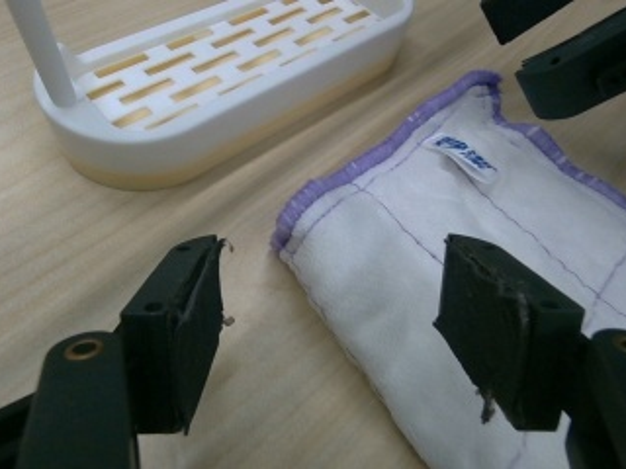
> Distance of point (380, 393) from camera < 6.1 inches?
Yes
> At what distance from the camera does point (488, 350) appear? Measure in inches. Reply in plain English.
3.1 inches or so.
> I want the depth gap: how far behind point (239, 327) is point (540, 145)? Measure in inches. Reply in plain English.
By about 1.9 inches.
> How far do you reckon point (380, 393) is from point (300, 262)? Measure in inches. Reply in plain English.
approx 1.7 inches
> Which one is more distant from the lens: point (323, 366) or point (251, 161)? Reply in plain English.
That's point (251, 161).
